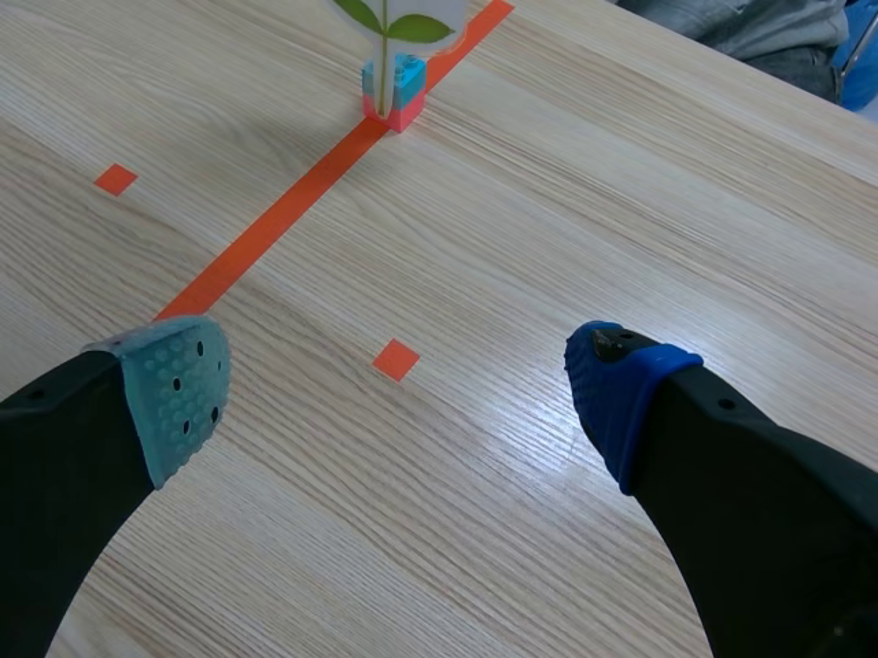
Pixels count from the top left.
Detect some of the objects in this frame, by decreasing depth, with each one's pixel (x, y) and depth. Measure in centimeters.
- blue and pink block: [410, 76]; 36.1 cm
- orange tape square: [117, 178]; 34.3 cm
- orange tape strip: [213, 281]; 31.8 cm
- orange tape square: [397, 359]; 30.9 cm

